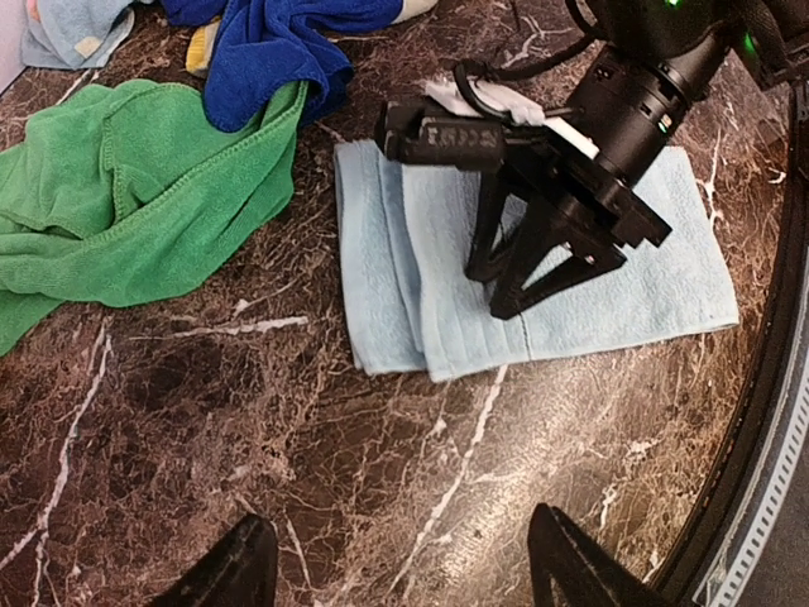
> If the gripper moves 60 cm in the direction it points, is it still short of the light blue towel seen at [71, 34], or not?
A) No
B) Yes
A
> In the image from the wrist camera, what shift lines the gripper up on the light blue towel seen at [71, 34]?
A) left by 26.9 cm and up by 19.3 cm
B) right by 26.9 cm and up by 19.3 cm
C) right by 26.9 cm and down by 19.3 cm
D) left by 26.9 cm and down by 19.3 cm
A
